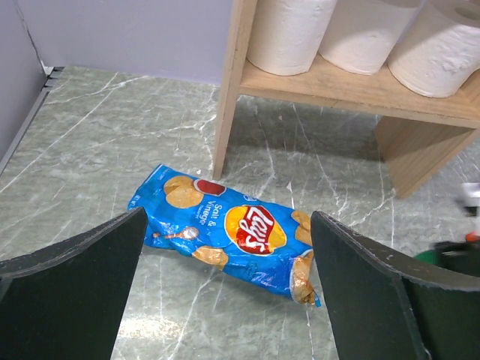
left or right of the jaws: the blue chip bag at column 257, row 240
right

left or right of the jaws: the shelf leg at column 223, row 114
left

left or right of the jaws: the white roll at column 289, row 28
right

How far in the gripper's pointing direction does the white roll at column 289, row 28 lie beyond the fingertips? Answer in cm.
29.6 cm

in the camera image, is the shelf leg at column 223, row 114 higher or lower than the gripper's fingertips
higher

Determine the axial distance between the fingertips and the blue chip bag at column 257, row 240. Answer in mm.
120 mm

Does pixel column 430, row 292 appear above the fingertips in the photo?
no

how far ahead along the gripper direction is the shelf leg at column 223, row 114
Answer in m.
0.262 m

